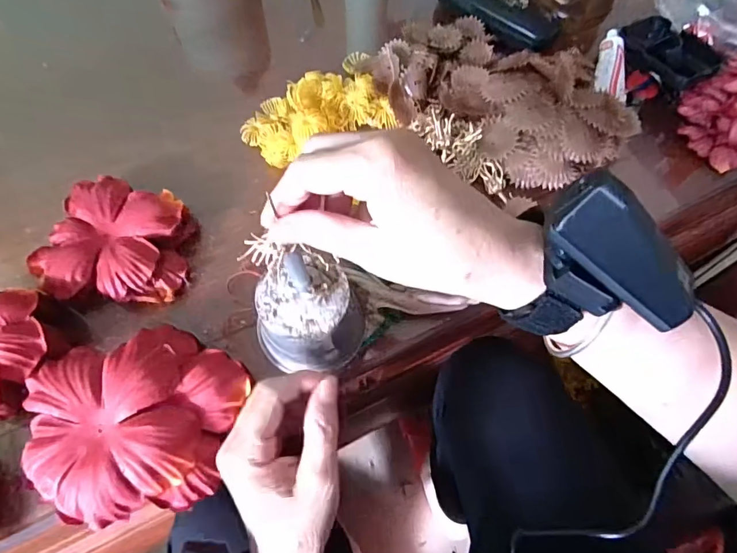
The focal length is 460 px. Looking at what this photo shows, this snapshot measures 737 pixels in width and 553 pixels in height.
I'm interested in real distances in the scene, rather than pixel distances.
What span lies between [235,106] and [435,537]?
79.2 cm

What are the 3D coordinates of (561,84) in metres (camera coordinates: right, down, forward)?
(0.184, -0.183, 0.434)

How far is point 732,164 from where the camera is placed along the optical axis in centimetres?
46.0

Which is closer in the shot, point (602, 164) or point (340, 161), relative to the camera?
point (340, 161)

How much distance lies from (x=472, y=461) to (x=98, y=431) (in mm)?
320

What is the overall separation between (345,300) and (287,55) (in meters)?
0.605

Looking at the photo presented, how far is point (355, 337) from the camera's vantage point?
381mm

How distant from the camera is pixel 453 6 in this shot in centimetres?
55.9

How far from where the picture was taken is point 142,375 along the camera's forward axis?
0.327m

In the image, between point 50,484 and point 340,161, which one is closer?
point 340,161

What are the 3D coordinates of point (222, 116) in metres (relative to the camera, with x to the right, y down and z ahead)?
(-0.233, -0.255, 0.728)

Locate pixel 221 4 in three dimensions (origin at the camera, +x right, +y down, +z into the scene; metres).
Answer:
(-0.216, -0.398, 0.668)

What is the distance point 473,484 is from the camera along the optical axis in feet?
1.432

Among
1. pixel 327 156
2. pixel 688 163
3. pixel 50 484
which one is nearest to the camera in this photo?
pixel 327 156

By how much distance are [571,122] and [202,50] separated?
54.6cm

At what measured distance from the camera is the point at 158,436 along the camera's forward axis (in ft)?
1.040

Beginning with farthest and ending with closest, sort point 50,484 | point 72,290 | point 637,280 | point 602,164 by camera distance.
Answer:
point 602,164 → point 72,290 → point 50,484 → point 637,280

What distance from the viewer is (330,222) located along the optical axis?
234 mm

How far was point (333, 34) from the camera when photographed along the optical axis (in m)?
0.750

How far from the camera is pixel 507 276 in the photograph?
21.4 centimetres

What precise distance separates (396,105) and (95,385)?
36.3 cm

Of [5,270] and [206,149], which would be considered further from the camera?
[206,149]

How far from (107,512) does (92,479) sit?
0.027m
